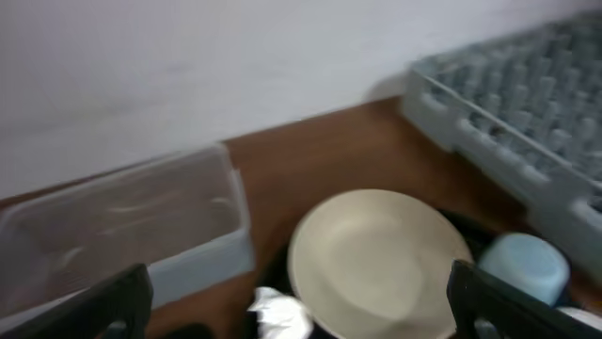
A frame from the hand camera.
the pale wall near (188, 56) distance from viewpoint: 52.1 centimeters
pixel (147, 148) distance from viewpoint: 61.1 centimeters
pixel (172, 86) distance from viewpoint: 54.5 centimeters
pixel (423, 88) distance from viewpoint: 55.1 centimeters
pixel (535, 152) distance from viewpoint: 39.3 centimeters
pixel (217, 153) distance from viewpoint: 46.4 centimeters
